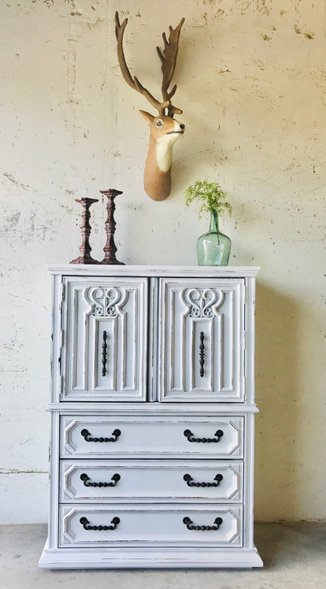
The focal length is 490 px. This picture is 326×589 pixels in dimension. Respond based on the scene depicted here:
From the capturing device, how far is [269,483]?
2.86 meters

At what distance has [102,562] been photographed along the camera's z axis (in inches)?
90.7

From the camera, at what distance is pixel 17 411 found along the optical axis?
2.80m

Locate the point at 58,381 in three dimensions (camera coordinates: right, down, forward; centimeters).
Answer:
(-50, 42, 232)

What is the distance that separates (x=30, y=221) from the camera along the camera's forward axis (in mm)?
2830

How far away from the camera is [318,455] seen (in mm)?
2879

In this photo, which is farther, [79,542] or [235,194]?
[235,194]

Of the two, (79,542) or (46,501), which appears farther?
(46,501)

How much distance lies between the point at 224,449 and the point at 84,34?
246cm

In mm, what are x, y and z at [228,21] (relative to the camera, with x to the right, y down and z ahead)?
(389, -1623, 2898)

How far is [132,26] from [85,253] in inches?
56.0

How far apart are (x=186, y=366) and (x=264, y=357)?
70 cm

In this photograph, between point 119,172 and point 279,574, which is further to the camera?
point 119,172

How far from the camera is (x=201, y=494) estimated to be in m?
2.35

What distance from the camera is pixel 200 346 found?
7.75 feet

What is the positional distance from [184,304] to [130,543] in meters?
1.17

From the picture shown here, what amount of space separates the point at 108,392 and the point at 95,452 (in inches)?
11.7

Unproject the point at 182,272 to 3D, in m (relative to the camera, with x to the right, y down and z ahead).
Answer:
(0.09, -0.11, 2.36)

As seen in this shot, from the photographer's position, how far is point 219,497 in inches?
92.5

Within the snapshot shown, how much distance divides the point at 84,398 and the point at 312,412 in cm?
139

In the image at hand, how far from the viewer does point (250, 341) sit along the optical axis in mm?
2383
